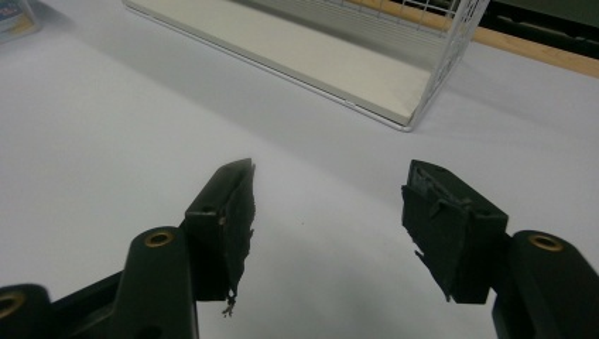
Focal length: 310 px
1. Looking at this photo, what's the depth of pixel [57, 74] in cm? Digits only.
30.7
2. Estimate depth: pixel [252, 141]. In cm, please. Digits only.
25.7
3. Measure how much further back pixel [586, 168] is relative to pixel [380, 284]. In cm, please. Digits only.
6.6
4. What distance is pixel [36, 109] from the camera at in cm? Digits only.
27.2
